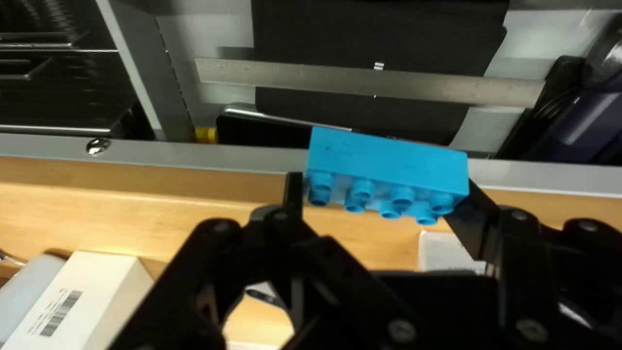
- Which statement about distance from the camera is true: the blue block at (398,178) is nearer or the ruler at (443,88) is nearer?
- The blue block is nearer.
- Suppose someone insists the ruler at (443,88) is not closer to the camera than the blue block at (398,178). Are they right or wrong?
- Right.
